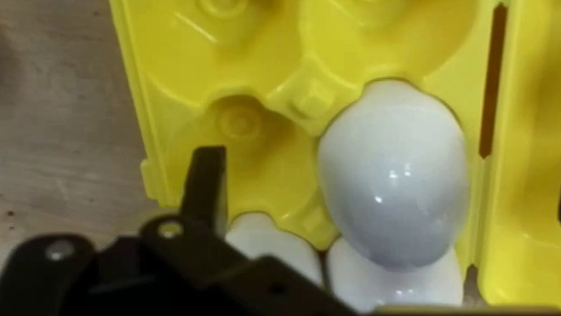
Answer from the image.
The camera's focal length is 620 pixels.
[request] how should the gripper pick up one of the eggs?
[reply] close on it slowly and gently, since it may be fragile and its smooth surface could slip.
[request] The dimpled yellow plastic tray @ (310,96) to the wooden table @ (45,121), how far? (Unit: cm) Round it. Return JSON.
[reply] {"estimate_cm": 10}
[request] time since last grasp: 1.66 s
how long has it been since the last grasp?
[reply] 1.66 s
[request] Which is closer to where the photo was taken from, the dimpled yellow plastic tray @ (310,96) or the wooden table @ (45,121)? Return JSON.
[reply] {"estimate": "dimpled yellow plastic tray"}
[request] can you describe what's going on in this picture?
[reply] a yellow tray with rounded hollows holds a few shiny white eggs, and some of the hollows are empty. a dark gripper reaches in from the bottom left, and a brownish wood-look surface shows on the left.
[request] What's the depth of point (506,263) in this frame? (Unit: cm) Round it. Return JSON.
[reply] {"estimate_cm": 24}
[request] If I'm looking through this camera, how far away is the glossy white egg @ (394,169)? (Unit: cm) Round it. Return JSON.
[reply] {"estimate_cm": 17}
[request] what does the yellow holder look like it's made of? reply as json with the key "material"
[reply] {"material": "plastic"}
